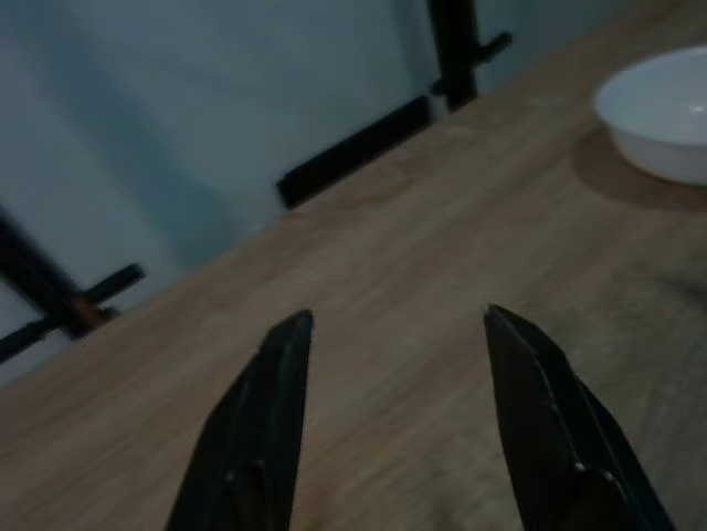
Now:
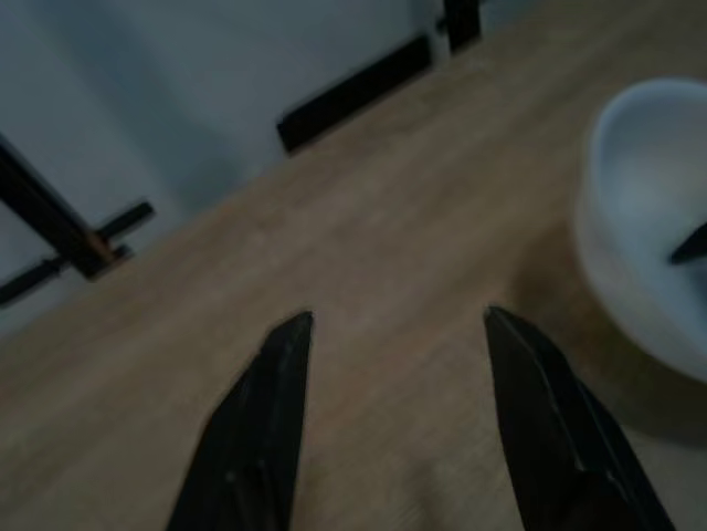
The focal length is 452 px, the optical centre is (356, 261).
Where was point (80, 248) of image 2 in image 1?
[66, 311]
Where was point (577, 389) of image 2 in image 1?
on the gripper
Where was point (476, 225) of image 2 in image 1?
[438, 310]
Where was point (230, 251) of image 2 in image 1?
[183, 332]
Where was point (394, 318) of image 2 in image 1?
[339, 420]
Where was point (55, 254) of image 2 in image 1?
[41, 317]
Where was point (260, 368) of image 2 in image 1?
on the gripper
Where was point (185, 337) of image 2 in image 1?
[119, 433]
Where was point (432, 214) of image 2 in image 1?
[393, 296]
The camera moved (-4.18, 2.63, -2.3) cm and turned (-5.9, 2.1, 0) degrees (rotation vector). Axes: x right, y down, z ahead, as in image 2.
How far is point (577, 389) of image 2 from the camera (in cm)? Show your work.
Same point in image 1: it moves with the camera, so can't triangulate
Estimated depth ≈ 7.6 cm
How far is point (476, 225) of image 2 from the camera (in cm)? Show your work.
Same point in image 1: (438, 310)
Lens distortion: small
Without the rotation = (438, 310) rotated by (5.9, -2.1, 0) degrees = (421, 263)
Shift in x = 421 − 476 = -55 px
Pixels from centre = 421 − 356 = 65 px
Depth = (focal length × move right − pixels from centre × move ahead) ÷ shift = (452 × (-4.18) − 65 × (-2.3)) ÷ (-55) = (-1889.36 − (-149.5)) ÷ (-55) = -1739.86 ÷ (-55) = 31.6 cm
